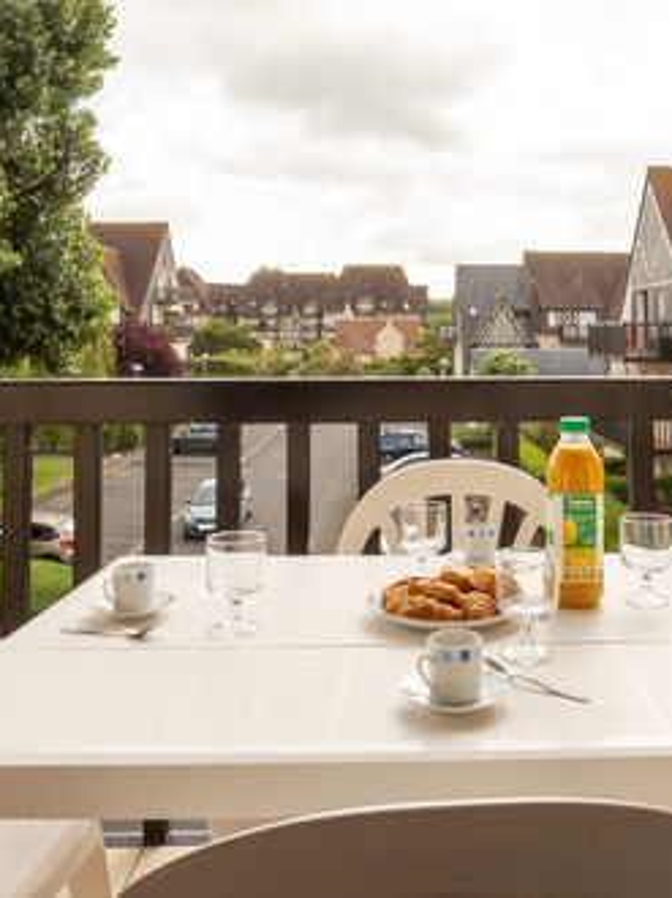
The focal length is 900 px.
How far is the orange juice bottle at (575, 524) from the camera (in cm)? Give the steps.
Endpoints: (575, 416), (575, 610)
Actual size ≈ 24.0 cm
Size in the image = 610 − 416 = 194 px
Distance from the camera = focal length × actual size / size in the image = 900 × 24.0 / 194 = 111.3 cm
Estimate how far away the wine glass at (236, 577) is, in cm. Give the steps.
Endpoints: (236, 530), (236, 636)
Actual size ≈ 12.5 cm
Size in the image = 636 − 530 = 106 px
Distance from the camera = focal length × actual size / size in the image = 900 × 12.5 / 106 = 106.1 cm
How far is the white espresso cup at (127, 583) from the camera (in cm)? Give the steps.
Endpoints: (130, 558), (130, 616)
Actual size ≈ 7.1 cm
Size in the image = 616 − 558 = 58 px
Distance from the camera = focal length × actual size / size in the image = 900 × 7.1 / 58 = 110.2 cm
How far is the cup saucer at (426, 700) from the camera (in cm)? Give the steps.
Endpoints: (401, 692), (506, 692)
Actual size ≈ 9.6 cm
Size in the image = 506 − 401 = 105 px
Distance from the camera = focal length × actual size / size in the image = 900 × 9.6 / 105 = 82.3 cm
